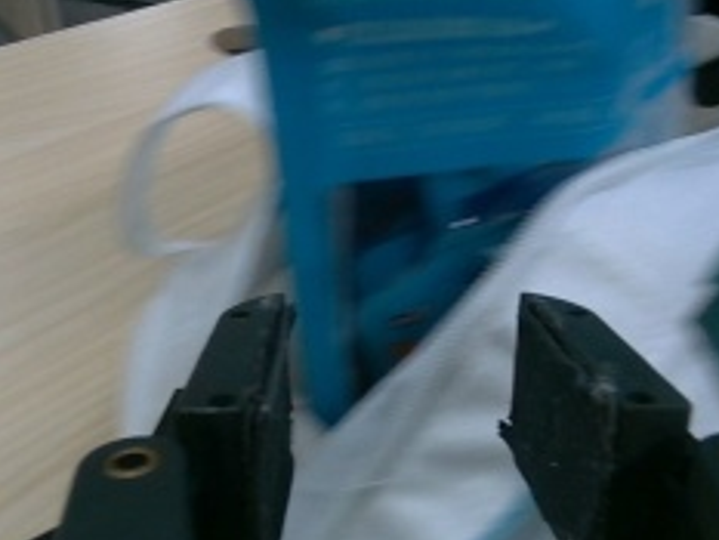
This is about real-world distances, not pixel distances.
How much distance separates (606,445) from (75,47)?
48.3cm

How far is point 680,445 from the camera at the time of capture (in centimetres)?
7.2

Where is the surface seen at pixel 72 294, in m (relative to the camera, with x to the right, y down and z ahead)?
(-0.130, 0.011, 0.300)

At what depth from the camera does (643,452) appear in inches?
2.85

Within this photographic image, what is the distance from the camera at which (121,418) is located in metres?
0.256

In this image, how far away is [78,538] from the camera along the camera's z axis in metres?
0.057

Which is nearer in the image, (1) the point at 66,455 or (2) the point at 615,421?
(2) the point at 615,421

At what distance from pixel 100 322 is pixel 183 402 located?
0.778 ft

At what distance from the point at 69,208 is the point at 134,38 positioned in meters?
0.195

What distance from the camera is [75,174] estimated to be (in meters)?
0.363

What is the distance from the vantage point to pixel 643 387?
0.075 m

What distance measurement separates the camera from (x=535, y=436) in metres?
0.092

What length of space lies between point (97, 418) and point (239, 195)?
0.509ft

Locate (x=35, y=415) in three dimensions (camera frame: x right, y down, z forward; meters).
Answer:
(-0.125, 0.056, 0.253)

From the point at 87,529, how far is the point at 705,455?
60 mm

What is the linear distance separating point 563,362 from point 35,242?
0.300 meters

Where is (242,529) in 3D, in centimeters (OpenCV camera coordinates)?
(-1.3, 2.9, 7.3)

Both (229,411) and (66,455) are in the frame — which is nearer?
(229,411)

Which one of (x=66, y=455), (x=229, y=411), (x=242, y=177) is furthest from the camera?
(x=242, y=177)

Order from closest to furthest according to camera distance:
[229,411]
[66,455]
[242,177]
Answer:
[229,411] → [66,455] → [242,177]

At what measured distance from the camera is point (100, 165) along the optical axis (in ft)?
1.220

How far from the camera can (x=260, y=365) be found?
0.269 ft
